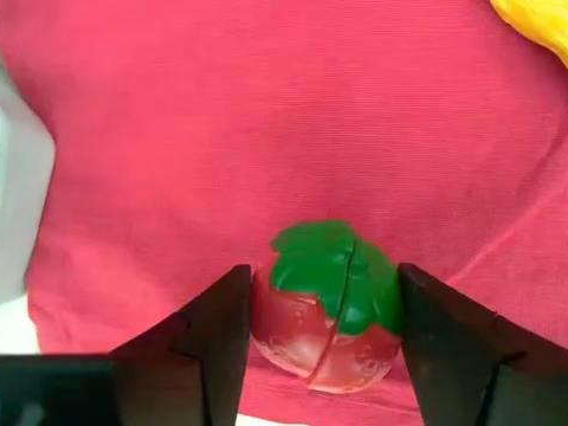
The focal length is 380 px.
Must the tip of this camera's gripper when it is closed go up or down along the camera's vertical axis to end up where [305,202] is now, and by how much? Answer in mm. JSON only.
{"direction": "up", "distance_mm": 23}

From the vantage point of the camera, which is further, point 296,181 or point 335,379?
point 296,181

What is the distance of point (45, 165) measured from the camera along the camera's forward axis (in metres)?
0.131

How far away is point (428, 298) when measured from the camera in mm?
81

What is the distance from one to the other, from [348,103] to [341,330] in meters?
0.063

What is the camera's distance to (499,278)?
102mm

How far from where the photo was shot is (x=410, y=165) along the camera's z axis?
0.106 metres

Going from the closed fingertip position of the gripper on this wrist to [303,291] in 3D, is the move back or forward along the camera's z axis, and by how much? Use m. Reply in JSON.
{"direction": "back", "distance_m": 0.027}

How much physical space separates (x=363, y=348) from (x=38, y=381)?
0.062 m

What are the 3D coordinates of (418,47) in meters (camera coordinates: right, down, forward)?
(0.037, -0.045, 0.103)

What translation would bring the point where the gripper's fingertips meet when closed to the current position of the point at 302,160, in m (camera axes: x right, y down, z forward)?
(-0.007, -0.036, 0.003)

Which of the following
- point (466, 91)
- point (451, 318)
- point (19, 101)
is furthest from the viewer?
point (19, 101)

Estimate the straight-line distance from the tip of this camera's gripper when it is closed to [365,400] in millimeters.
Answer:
40

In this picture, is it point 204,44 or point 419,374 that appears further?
point 204,44

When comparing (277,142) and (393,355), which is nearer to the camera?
(393,355)

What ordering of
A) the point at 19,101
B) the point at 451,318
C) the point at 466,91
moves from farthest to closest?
1. the point at 19,101
2. the point at 466,91
3. the point at 451,318

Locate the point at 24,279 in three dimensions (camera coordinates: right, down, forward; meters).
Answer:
(-0.093, 0.024, 0.138)

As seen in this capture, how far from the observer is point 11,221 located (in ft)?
0.432

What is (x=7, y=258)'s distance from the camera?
0.442ft

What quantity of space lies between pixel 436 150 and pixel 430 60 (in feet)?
0.080

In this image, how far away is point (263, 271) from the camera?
0.091 meters

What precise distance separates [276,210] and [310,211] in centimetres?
1.0

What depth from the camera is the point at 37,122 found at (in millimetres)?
129

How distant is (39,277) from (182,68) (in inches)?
3.44

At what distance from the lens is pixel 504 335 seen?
0.065 meters

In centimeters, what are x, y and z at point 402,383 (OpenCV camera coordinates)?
(3.5, 5.1, 11.2)

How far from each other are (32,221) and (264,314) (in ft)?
0.325
